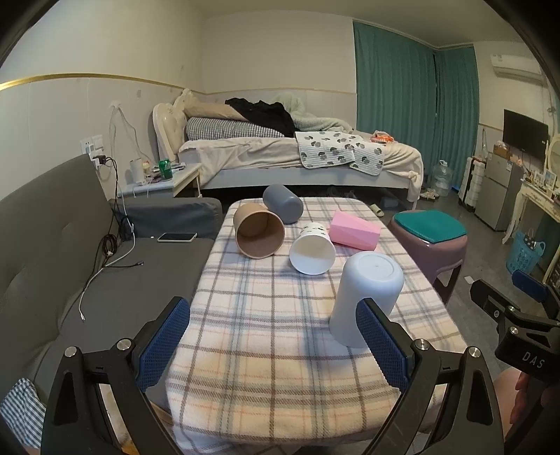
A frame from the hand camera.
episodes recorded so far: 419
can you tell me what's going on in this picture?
black and blue robot arms reach over a table with a checked cloth holding several cup-like objects and a pink block, with a sofa on the left and a messy bed behind.
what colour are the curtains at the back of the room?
teal green
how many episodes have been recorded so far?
419 episodes
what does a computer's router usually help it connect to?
a network or the internet
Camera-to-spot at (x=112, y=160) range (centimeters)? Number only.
81.3
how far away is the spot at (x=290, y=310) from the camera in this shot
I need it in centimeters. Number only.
28.6
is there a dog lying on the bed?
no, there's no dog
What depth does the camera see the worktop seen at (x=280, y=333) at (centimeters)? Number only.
25.4
